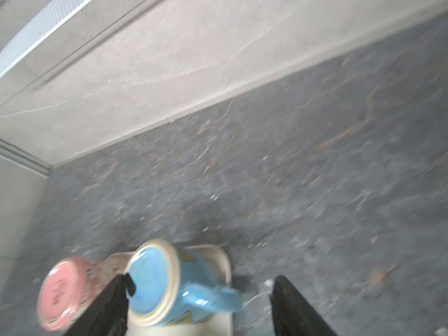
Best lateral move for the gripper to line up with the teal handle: right.
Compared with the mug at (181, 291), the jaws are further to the right in the image.
